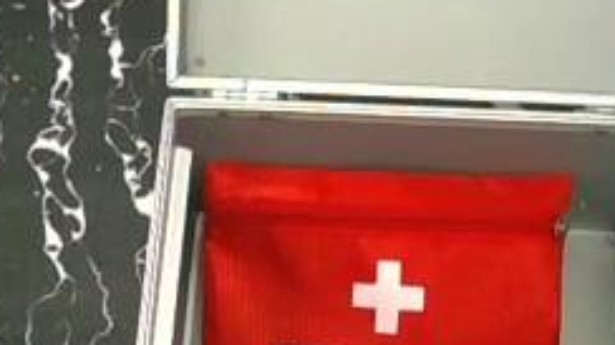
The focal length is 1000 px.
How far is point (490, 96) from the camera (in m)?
0.464
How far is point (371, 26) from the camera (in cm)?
49.1
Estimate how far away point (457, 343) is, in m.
0.498
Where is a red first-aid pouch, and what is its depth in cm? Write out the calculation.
Position in the image: (366, 293)
Endpoints: (204, 289), (559, 301)
Apparent size = sqrt((559 - 204)**2 + (301 - 289)**2) = 355 px
Real size ~ 18.1 cm
Depth = focal length * real size / apparent size = 1000 * 18.1 / 355 = 51.0 cm
